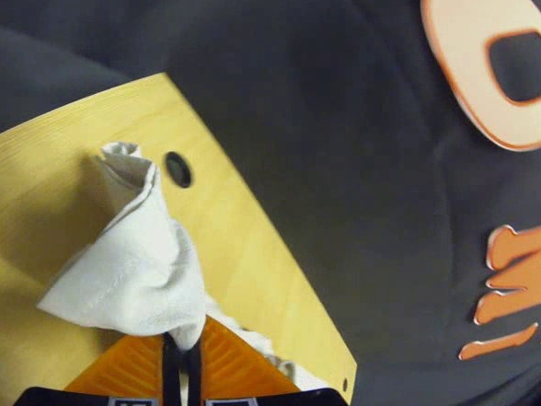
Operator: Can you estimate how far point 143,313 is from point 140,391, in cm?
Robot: Straight line: 4.3 cm.
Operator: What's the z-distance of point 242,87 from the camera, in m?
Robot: Depth: 0.393 m.
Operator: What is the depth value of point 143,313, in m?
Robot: 0.104 m or so.
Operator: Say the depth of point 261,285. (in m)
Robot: It's roughly 0.433 m from the lens.
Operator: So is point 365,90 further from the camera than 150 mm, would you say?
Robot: yes
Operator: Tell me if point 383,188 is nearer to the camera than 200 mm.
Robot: no
